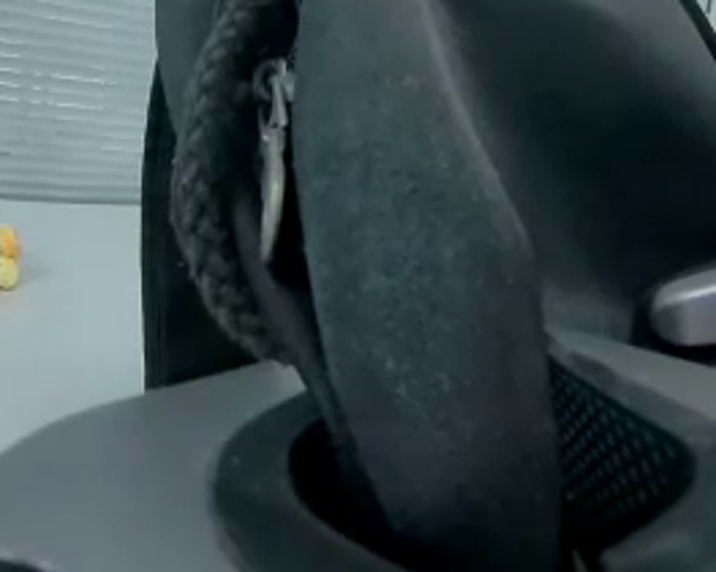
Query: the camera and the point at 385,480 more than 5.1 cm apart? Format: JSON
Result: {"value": true}
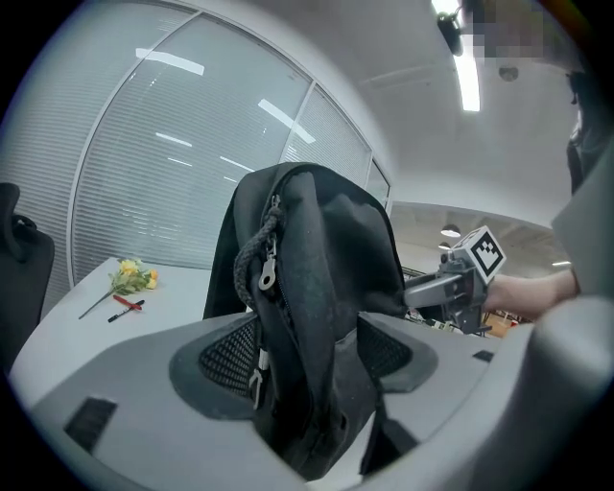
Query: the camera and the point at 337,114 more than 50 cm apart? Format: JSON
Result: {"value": true}
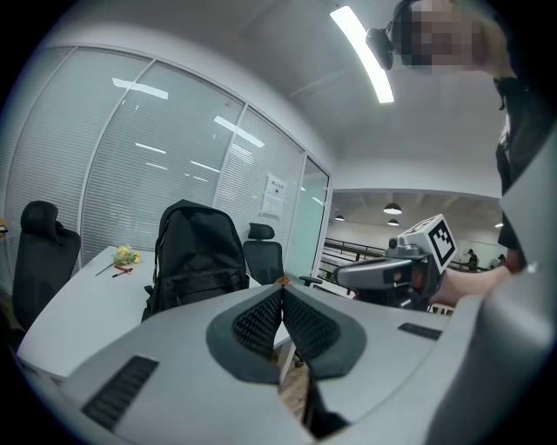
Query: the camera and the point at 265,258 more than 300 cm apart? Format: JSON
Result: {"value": false}
